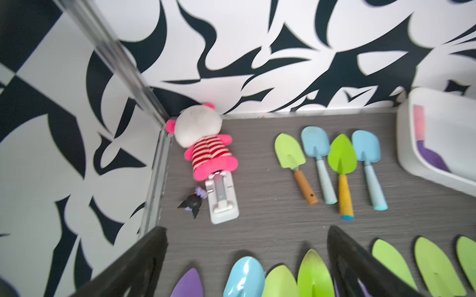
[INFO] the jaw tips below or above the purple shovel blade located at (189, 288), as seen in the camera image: Above
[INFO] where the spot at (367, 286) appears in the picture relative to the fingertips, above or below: Below
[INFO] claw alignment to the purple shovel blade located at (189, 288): Left 10.8 cm, down 30.6 cm
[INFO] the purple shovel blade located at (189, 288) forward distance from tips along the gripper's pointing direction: 11.2 cm
